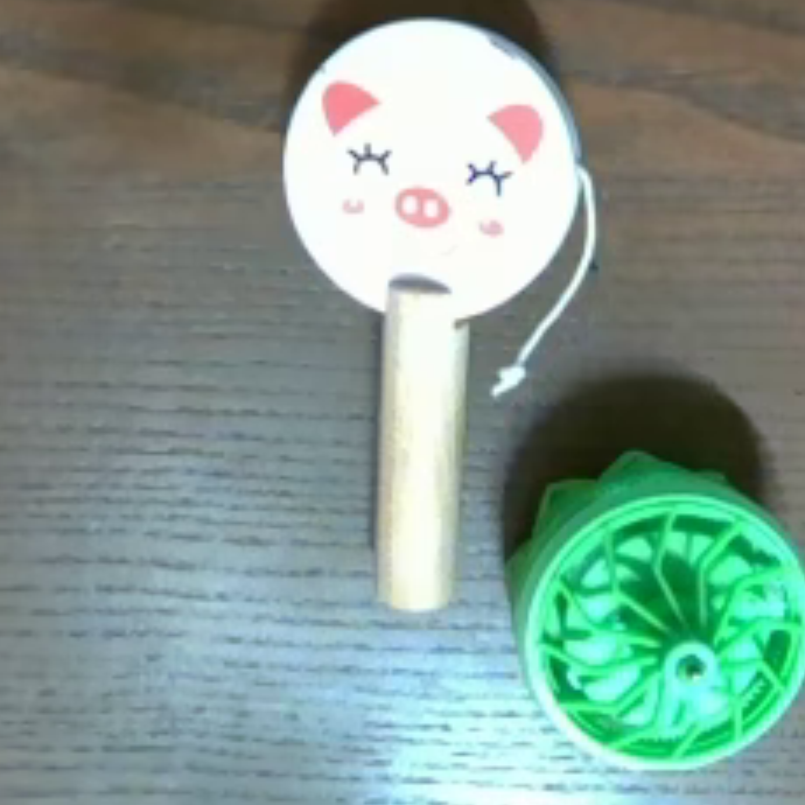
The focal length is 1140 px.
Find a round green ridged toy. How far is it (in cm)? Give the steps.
Pixel: (659, 586)
Opposite edges: (526, 547), (796, 688)
Size in the image = √((796 - 526)² + (688 - 547)²) = 305 px
Actual size ≈ 5.1 cm
Depth = focal length × actual size / size in the image = 1140 × 5.1 / 305 = 19.1 cm
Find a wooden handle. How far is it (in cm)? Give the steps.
Pixel: (428, 337)
Opposite edges: (415, 611), (427, 285)
Size in the image = √((427 - 415)² + (611 - 285)²) = 326 px
Actual size ≈ 5.9 cm
Depth = focal length × actual size / size in the image = 1140 × 5.9 / 326 = 20.6 cm
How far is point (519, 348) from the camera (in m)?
0.21
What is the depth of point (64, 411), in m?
0.21
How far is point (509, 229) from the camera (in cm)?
18.6
